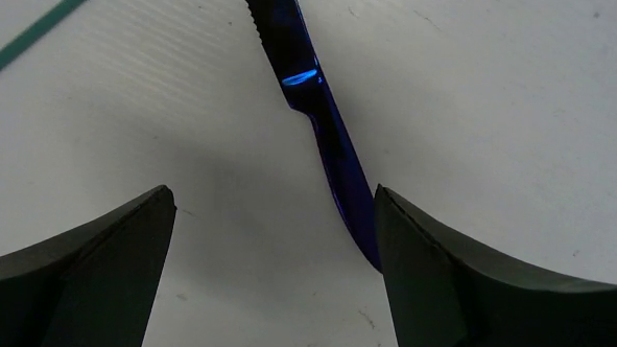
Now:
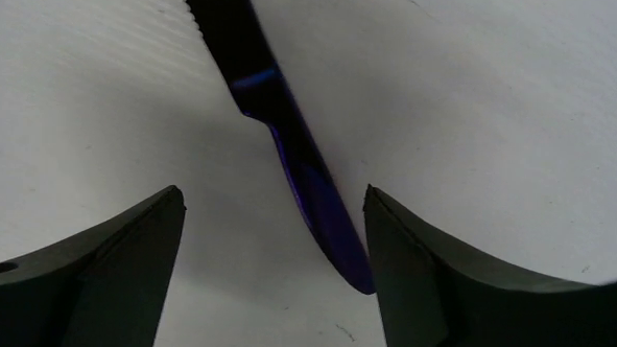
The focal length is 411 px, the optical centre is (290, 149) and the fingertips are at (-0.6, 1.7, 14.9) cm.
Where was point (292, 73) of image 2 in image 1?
[330, 74]
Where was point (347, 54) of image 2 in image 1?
[374, 60]
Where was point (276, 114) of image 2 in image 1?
[316, 107]
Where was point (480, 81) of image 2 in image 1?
[479, 83]
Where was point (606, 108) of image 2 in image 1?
[581, 106]
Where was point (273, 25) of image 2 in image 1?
[317, 34]
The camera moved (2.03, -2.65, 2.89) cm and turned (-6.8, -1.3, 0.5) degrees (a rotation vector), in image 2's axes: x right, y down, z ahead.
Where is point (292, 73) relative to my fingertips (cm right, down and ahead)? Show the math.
Match in image 1: (330, 74)
Lens distortion: small
Corrected for the turn = (330, 74) rotated by (6.8, 1.3, -0.5) degrees = (340, 22)
Parallax in y = 22 - 73 = -51 px
Pixels from centre = 22 - 149 = -127 px
Depth = (focal length · move down - pixels from centre · move ahead) / parallax = (411 · (-2.65) - (-127) · 2.89) / (-51) = (-1089.15 - (-367.03)) / (-51) = -722.12 / (-51) = 14.2 cm
Right of the camera = (x - centre x) · depth / focal length = (292 - 290) · 14.2 / 411 = 0.1 cm
Down from the camera = (y - centre y) · depth / focal length = (73 - 149) · 14.2 / 411 = -2.6 cm
Offset = (right, down, depth) - fingertips = (0.1, -2.6, 14.2) - (-0.6, 1.7, 14.9) = (0.7, -4.3, -0.7) cm
If I closed now, would that point be between the fingertips? no
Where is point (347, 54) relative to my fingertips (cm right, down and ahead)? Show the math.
Match in image 1: (374, 60)
Lens distortion: small
Corrected for the turn = (374, 60) rotated by (6.8, 1.3, -0.5) degrees = (386, 6)
Parallax in y = 6 - 54 = -48 px
Pixels from centre = 6 - 149 = -143 px
Depth = (focal length · move down - pixels from centre · move ahead) / parallax = (411 · (-2.65) - (-143) · 2.89) / (-48) = (-1089.15 - (-413.27)) / (-48) = -675.88 / (-48) = 14.1 cm
Right of the camera = (x - centre x) · depth / focal length = (347 - 290) · 14.1 / 411 = 2.0 cm
Down from the camera = (y - centre y) · depth / focal length = (54 - 149) · 14.1 / 411 = -3.3 cm
Offset = (right, down, depth) - fingertips = (2.0, -3.3, 14.1) - (-0.6, 1.7, 14.9) = (2.6, -5.0, -0.8) cm
If I closed now, would that point be between the fingertips? no
